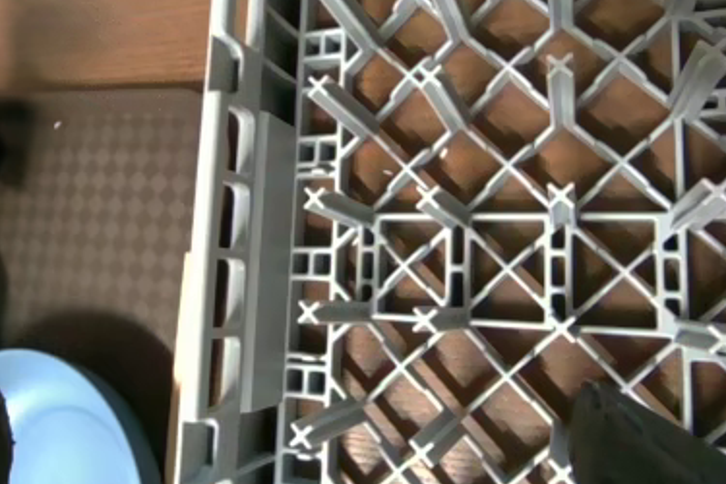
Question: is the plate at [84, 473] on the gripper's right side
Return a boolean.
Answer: False

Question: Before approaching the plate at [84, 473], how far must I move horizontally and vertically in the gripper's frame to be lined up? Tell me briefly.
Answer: You'd move 143 mm left and 264 mm down.

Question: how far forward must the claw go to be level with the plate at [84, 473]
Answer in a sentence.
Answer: The approach-axis offset between the TCP and the plate at [84, 473] is 235 mm.

